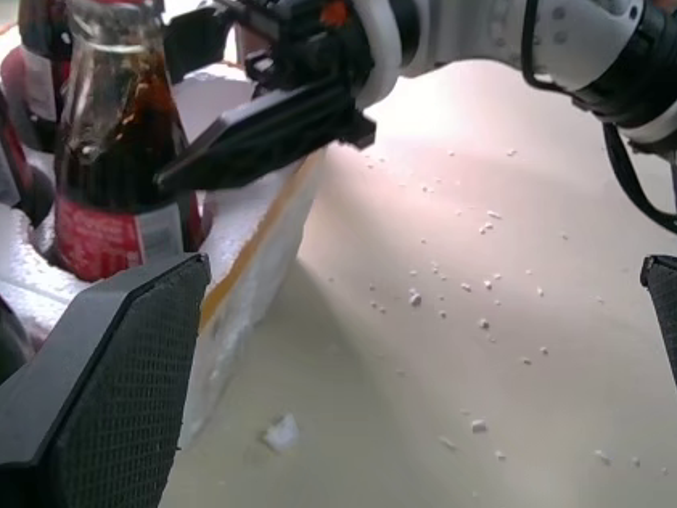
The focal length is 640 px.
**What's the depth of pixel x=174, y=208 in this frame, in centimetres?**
Close to 23.2 cm.

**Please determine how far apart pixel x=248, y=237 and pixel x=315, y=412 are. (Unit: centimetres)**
That's roughly 9.8 cm.

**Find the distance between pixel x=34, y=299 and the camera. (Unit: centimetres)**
I'd estimate 21.9 cm.

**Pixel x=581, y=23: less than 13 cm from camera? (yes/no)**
No.

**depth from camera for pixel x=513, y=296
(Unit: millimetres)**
About 379 mm.

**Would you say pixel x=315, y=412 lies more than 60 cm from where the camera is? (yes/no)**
No.

